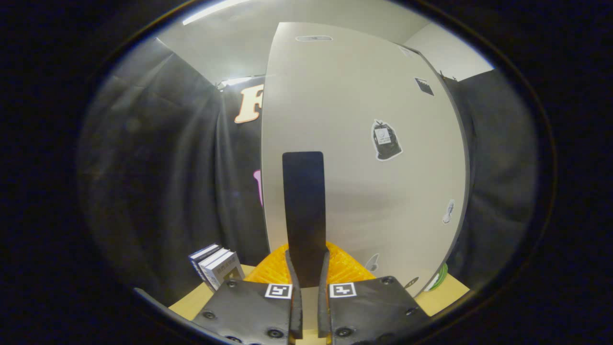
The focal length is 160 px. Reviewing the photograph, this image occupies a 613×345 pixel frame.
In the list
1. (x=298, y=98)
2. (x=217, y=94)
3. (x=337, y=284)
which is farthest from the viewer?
(x=217, y=94)

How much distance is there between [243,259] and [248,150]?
30.65 inches

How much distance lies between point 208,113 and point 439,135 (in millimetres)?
1051

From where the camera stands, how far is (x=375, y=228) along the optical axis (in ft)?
0.57

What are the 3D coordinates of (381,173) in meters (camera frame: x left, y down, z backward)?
(-0.085, -0.008, -0.174)

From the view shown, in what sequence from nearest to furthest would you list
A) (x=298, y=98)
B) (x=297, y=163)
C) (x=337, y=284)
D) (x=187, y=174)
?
(x=337, y=284), (x=297, y=163), (x=298, y=98), (x=187, y=174)

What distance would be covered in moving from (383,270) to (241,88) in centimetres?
126.5

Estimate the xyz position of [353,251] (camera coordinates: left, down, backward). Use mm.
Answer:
(-54, 105, -172)

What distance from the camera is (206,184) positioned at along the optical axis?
2.459ft

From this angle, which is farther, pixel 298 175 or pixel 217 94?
pixel 217 94

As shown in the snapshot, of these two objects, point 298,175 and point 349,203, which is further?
point 349,203

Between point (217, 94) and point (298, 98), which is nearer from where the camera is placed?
point (298, 98)

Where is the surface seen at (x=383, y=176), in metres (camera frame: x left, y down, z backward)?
(-0.088, -0.004, -0.174)

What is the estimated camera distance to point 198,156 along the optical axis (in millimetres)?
684

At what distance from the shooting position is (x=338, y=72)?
0.558 ft

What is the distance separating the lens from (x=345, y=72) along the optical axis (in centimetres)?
17.1

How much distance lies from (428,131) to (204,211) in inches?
38.46

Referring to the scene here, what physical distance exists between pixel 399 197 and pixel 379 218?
0.04 meters

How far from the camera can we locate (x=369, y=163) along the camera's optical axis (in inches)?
6.83

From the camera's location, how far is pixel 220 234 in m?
0.81

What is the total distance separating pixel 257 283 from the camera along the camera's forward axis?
67 mm

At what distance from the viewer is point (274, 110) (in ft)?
0.54

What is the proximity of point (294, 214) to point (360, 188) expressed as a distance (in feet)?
0.30
